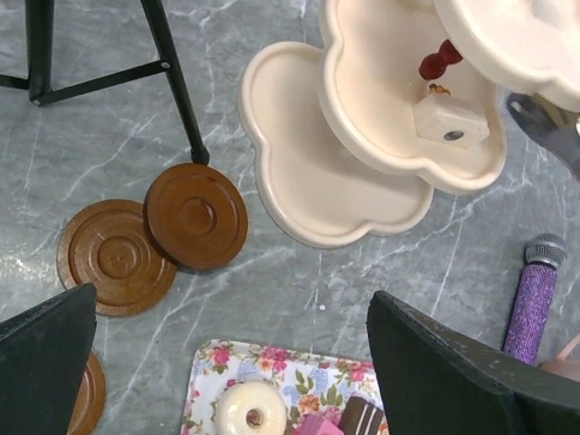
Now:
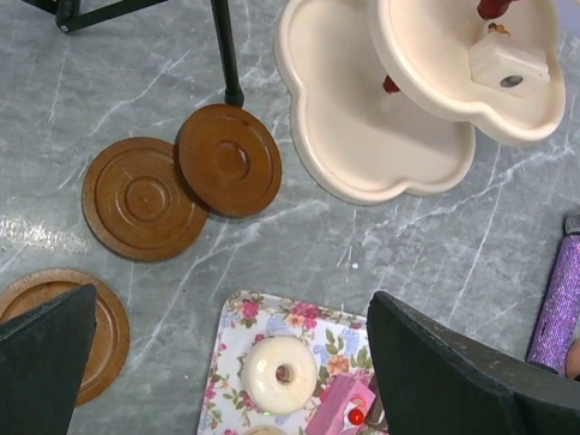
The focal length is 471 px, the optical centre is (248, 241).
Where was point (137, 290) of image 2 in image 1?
[112, 344]
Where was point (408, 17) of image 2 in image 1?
[353, 82]
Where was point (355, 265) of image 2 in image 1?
[322, 306]
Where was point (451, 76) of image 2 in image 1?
[396, 134]
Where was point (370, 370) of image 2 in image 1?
[341, 407]
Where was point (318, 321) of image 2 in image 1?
[287, 363]
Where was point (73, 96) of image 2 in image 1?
[47, 164]
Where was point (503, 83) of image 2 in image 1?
[447, 137]
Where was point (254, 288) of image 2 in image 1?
[224, 335]
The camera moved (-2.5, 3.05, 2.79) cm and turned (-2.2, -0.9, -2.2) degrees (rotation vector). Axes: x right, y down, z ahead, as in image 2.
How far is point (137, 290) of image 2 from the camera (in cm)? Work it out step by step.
Match in image 1: (112, 344)
Lens distortion: small
Without the rotation = (112, 344) rotated by (2.2, 0.9, 2.2) degrees = (117, 320)
Parallax in y = 320 - 290 = 30 px
Pixels from centre = 320 - 241 = 79 px
Depth = (focal length * move down - pixels from centre * move ahead) / parallax = (471 * 3.05 - 79 * 2.79) / 30 = (1436.55 - 220.41) / 30 = 1216.14 / 30 = 40.5 cm
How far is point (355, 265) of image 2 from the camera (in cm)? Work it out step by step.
Match in image 1: (322, 306)
Lens distortion: small
Without the rotation = (322, 306) rotated by (2.2, 0.9, 2.2) degrees = (327, 291)
Parallax in x = 327 - 355 = -28 px
Pixels from centre = 327 - 248 = 79 px
Depth = (focal length * move right - pixels from centre * move ahead) / parallax = (471 * (-2.5) - 79 * 2.79) / (-28) = (-1177.5 - 220.41) / (-28) = -1397.91 / (-28) = 49.9 cm
